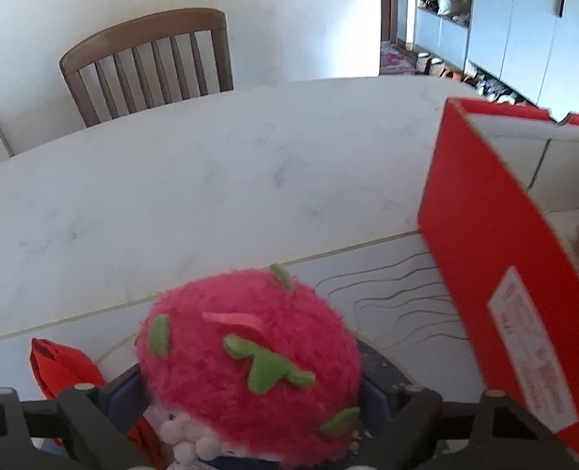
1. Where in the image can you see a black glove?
I don't see the black glove anywhere in the frame.
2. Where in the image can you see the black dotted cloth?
I don't see a black dotted cloth.
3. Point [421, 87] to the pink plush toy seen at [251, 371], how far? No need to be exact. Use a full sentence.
The straight-line distance between point [421, 87] and the pink plush toy seen at [251, 371] is 46 cm.
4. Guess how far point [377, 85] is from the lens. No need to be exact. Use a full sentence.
In this image, the depth of point [377, 85] is roughly 45 cm.
